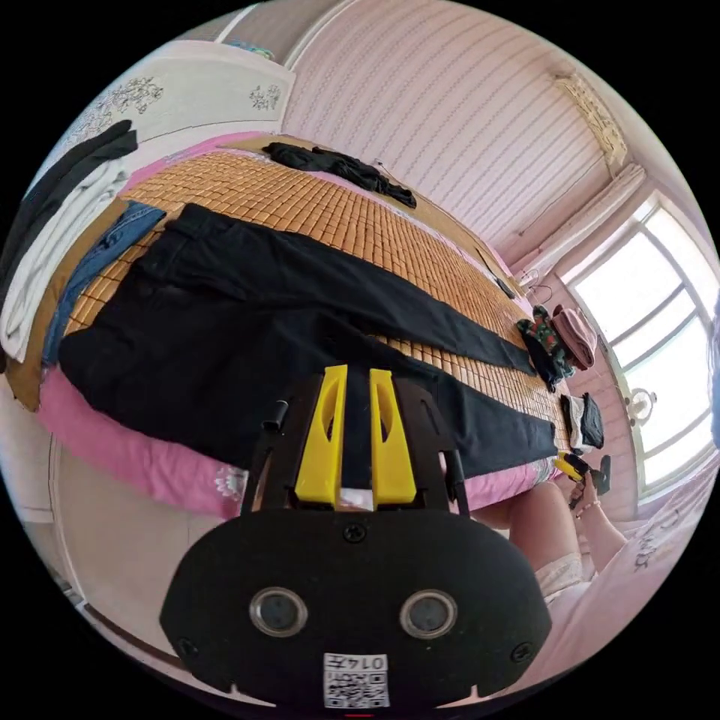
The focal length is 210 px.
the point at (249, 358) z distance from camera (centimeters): 25
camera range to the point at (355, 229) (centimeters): 62
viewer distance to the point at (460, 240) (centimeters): 136
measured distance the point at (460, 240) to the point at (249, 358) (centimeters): 172
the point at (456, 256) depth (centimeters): 104
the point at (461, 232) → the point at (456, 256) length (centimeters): 87
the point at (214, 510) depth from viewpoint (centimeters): 19
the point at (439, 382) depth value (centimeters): 42
